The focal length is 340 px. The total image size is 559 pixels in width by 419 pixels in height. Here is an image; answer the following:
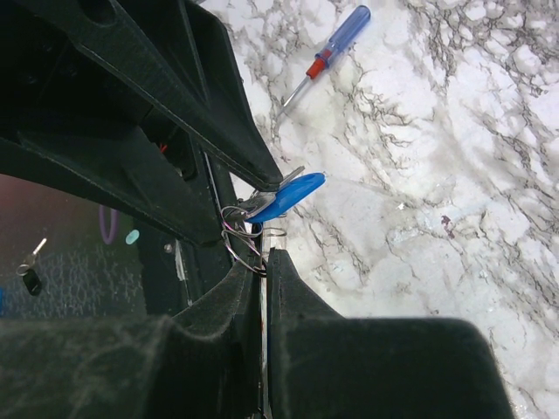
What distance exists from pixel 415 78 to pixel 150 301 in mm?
427

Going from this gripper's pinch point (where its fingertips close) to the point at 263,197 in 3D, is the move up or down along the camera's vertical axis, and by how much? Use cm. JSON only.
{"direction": "up", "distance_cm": 2.6}

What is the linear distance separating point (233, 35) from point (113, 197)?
0.490 meters

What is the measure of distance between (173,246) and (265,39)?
1.090ft

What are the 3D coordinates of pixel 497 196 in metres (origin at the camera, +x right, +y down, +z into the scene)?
(0.215, -0.015, 0.338)

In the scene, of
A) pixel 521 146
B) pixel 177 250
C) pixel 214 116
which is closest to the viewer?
pixel 214 116

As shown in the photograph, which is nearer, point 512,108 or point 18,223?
point 512,108

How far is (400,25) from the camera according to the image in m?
0.439

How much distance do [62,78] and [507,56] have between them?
1.436 ft

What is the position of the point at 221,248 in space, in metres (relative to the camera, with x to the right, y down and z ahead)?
(-0.075, 0.045, 0.426)

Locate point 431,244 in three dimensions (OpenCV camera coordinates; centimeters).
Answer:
(15.1, 3.3, 34.4)

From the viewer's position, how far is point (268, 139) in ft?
1.486

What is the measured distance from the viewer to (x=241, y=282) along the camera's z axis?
0.102 meters

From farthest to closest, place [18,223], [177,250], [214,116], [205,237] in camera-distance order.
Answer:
[18,223] → [177,250] → [205,237] → [214,116]

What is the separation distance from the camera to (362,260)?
362 millimetres

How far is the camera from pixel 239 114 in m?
0.141

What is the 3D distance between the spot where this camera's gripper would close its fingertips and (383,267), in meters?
0.235

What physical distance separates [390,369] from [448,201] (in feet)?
1.182

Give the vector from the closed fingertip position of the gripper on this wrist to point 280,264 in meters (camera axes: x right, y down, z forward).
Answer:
(0.005, -0.001, -0.030)

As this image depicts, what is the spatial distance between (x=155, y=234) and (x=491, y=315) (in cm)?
39.9

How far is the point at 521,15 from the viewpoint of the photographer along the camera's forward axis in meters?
0.390

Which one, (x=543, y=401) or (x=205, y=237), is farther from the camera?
(x=543, y=401)

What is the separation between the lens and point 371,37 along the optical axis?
1.472ft

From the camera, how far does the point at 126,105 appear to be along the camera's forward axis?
6.25 inches

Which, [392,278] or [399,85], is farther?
[399,85]

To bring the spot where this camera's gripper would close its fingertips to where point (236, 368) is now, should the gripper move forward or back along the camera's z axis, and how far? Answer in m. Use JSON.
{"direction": "back", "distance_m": 0.081}

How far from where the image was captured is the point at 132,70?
0.351ft
